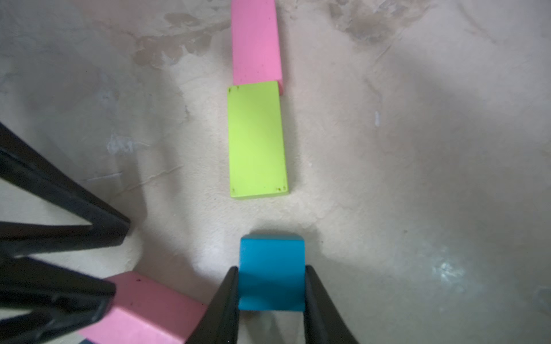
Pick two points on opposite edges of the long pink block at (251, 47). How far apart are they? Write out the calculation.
Actual size ≈ 2.9 cm
Edge pixels: (232, 48), (279, 46)
Size in pixels = √((279 − 232)² + (48 − 46)²) = 47 px
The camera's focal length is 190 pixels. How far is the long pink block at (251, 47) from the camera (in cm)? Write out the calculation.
Distance from the camera = focal length × actual size / size in pixels = 190 × 2.9 / 47 = 11.7 cm
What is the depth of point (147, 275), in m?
0.107
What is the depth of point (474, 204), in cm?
10.2
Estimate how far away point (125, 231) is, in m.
0.106
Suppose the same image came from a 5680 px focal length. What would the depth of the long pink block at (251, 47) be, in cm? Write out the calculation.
Distance from the camera = focal length × actual size / size in pixels = 5680 × 2.9 / 47 = 350.5 cm
